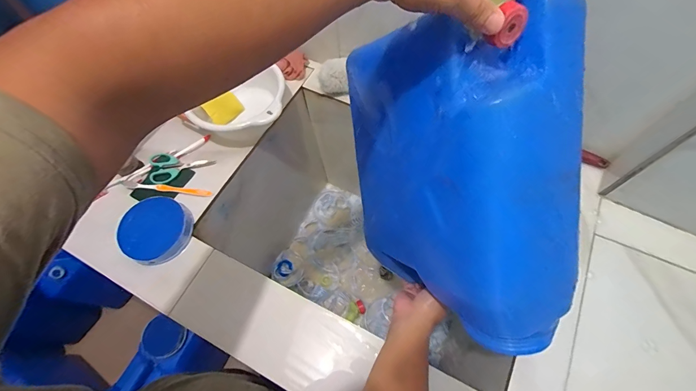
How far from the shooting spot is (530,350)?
0.396 m

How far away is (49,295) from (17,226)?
1.284m

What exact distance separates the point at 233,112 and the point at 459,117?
51.7cm

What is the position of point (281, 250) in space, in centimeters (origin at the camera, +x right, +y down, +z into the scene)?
(-20.0, 16.4, 98.1)

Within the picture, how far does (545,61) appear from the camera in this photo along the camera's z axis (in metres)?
0.320

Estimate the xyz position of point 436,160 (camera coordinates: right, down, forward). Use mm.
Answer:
(103, -40, 378)

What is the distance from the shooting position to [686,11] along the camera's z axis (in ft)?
1.353

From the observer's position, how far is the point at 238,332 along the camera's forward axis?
1.715 ft

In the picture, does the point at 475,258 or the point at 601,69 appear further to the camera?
the point at 601,69

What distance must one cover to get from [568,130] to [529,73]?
0.082 metres

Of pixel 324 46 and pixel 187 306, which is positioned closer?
pixel 187 306

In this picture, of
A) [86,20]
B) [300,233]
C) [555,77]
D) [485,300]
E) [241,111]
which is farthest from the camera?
[300,233]

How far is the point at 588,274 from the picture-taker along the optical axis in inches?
21.40

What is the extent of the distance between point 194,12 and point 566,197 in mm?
401

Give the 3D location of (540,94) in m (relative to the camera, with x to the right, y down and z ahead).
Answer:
(0.191, -0.101, 0.324)

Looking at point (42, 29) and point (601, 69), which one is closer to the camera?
point (42, 29)

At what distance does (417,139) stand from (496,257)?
16.2cm

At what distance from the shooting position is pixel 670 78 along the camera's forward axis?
0.474m

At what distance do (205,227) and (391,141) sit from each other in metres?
0.422

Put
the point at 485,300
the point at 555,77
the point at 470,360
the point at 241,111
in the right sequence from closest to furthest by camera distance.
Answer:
the point at 555,77
the point at 485,300
the point at 241,111
the point at 470,360

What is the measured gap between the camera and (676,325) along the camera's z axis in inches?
20.76

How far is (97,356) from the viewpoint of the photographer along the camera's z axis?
1359 millimetres

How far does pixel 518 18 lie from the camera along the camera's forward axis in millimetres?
303
